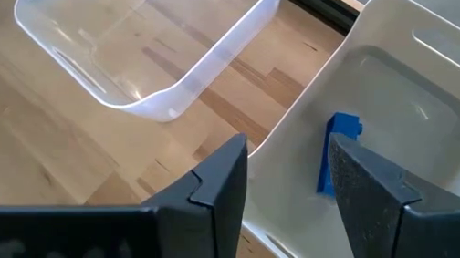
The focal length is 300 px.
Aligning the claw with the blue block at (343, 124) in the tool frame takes 0.05 meters right and 0.05 meters down.
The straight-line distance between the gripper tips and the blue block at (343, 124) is 0.14 meters.
